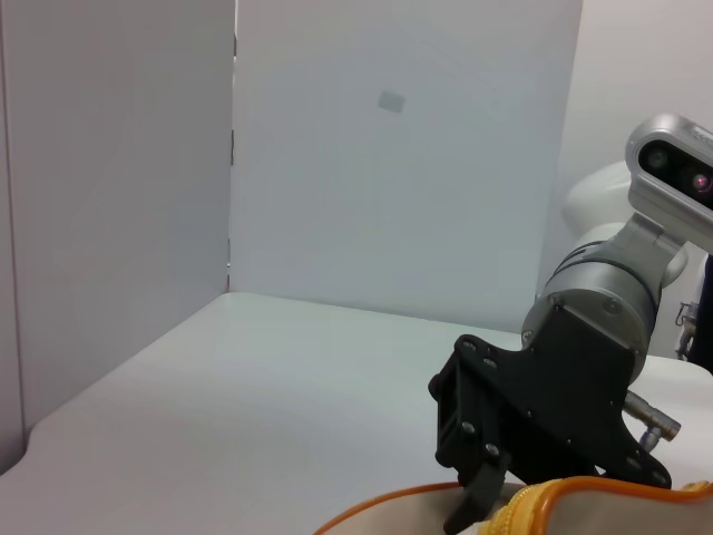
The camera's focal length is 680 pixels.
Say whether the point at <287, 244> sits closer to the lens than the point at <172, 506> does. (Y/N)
N
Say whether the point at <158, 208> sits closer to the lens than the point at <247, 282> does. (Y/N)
Y
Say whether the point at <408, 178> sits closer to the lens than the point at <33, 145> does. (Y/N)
N
